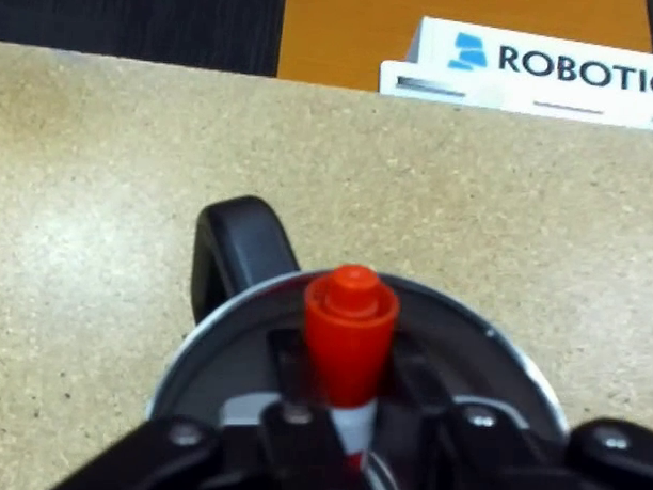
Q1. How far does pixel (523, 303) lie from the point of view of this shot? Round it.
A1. It's about 0.30 m away.

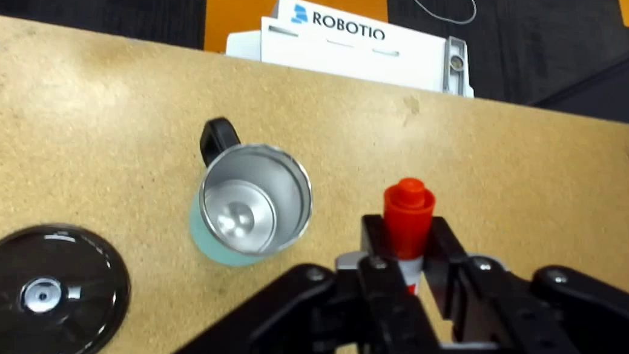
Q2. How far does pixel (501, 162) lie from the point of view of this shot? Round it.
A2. It's about 0.58 m away.

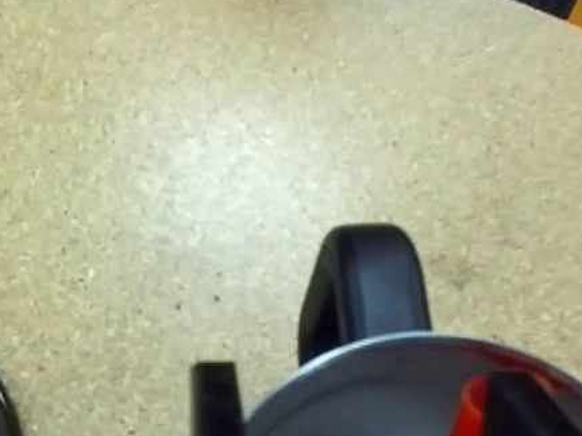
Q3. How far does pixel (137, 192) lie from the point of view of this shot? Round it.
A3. It's about 0.31 m away.

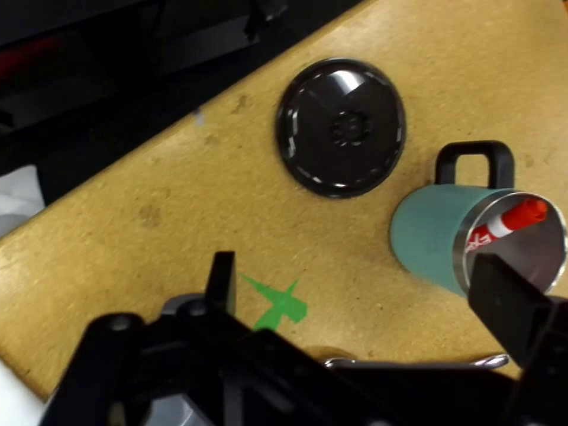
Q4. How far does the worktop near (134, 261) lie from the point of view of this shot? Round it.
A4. It's about 0.36 m away.

